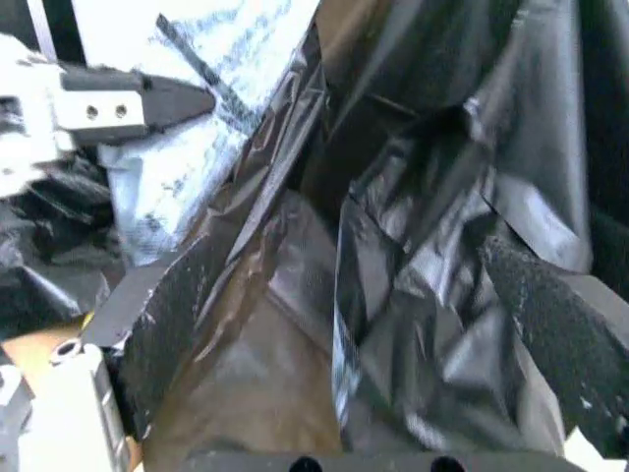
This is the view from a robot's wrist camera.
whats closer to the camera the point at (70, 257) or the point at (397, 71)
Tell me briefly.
The closer one is the point at (397, 71).
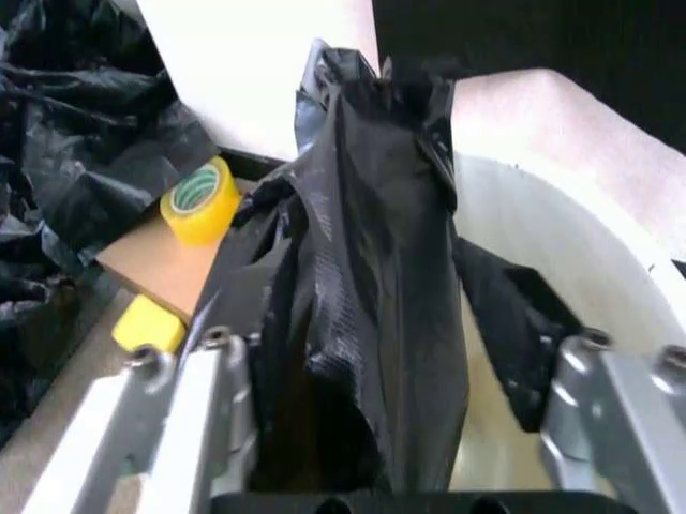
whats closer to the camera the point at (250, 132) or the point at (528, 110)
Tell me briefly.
The closer one is the point at (528, 110).
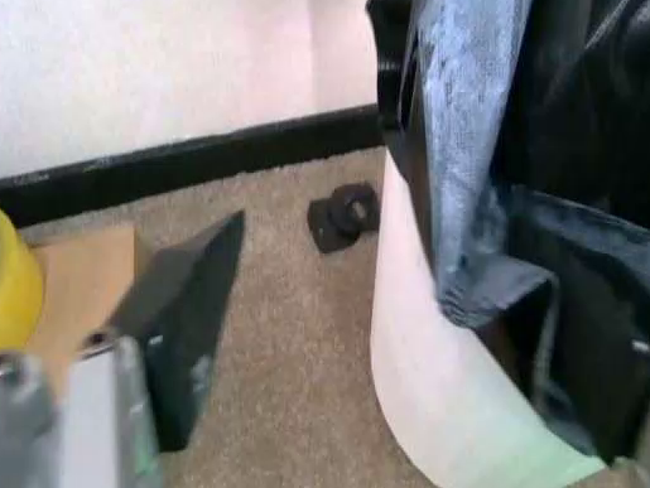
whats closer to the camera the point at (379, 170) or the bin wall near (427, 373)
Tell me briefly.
The closer one is the bin wall near (427, 373).
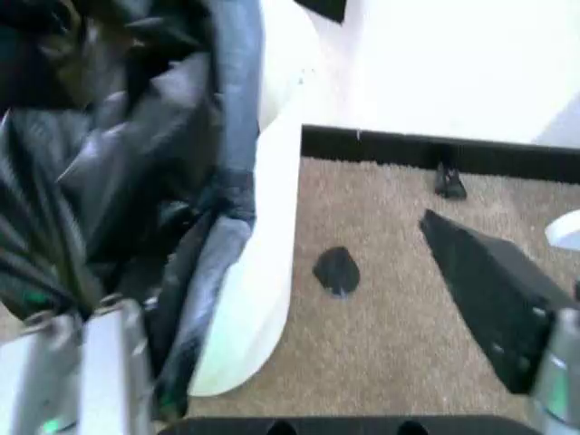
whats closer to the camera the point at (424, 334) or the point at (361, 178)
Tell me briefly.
The closer one is the point at (424, 334).
